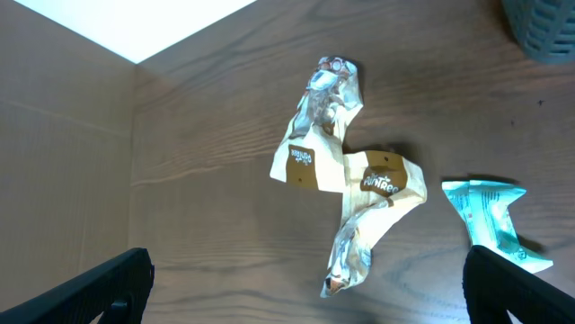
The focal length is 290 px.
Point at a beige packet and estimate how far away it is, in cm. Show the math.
Location: (308, 157)
Edges: (305, 186), (334, 57)
Size in the image = √((334 - 305)² + (186 - 57)²) = 132 px
Physical size ≈ 22.0 cm
Depth = focal length × physical size / size in the image = 290 × 22.0 / 132 = 48.3 cm
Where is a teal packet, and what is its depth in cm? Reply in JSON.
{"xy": [480, 198], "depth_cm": 33.6}
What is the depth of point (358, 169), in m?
0.430
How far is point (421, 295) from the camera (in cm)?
38.0
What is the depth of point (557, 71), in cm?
35.6
